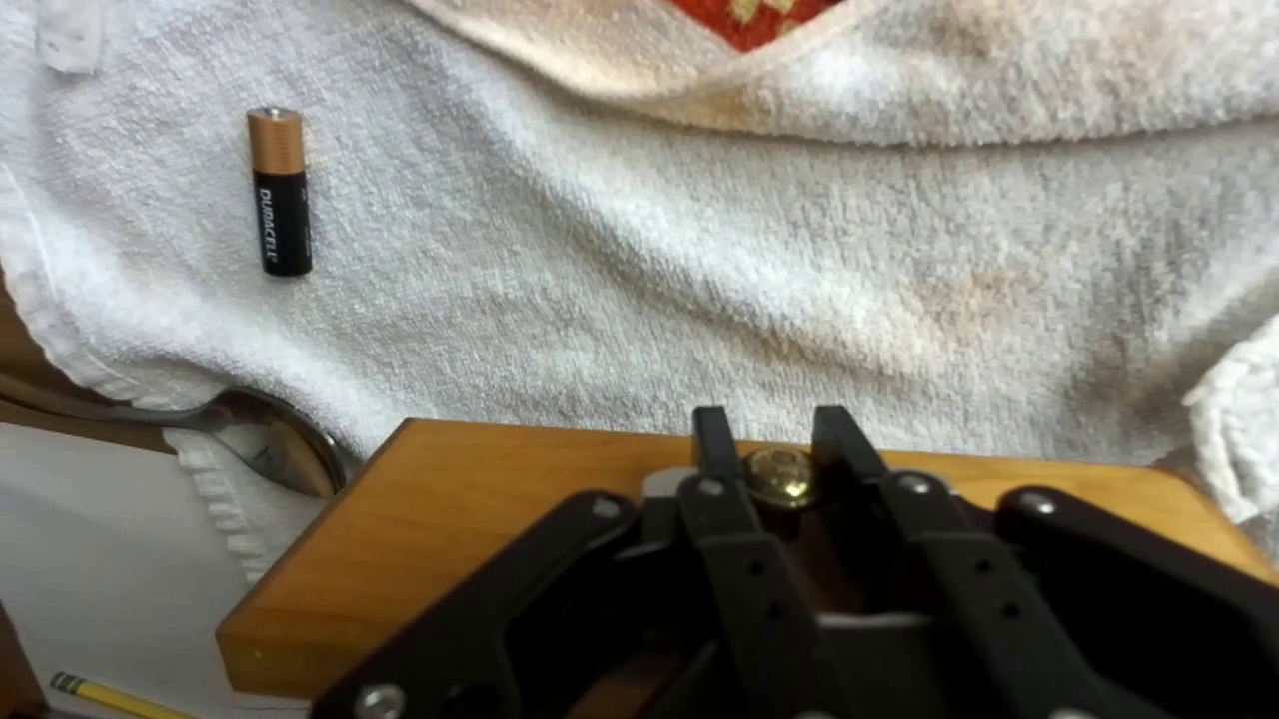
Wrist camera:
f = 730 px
Pushing it toward the image centre, which direction does the Duracell battery at column 282, row 201 go: right or left?
Answer: Right
To move the Duracell battery at column 282, row 201 farther from the frame's centre, would a right or left pan of the camera help?
Answer: Right
